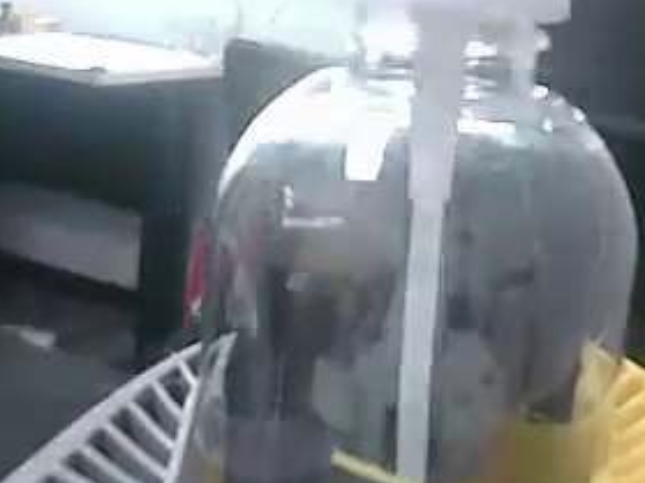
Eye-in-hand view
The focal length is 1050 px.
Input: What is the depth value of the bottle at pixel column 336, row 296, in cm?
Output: 9.8 cm.
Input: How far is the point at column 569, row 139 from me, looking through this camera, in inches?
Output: 4.0 in.
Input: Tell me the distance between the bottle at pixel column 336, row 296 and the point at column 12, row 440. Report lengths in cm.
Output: 43.2 cm.
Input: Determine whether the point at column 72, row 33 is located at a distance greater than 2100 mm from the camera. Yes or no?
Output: Yes.
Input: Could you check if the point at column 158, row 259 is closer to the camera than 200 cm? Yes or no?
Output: No.
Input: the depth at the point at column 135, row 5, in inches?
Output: 103.1 in.
